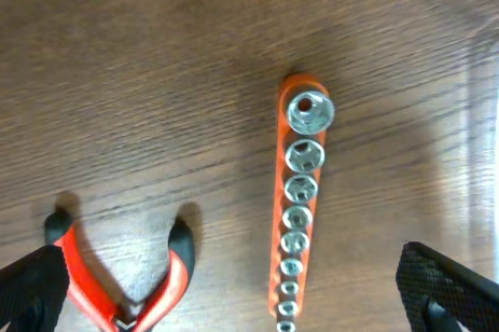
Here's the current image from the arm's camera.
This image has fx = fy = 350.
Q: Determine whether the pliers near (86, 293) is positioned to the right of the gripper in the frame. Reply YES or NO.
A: NO
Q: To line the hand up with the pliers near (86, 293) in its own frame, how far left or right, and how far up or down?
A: left 77 millimeters / down 79 millimeters
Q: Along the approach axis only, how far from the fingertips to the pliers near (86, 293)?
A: 55 millimeters
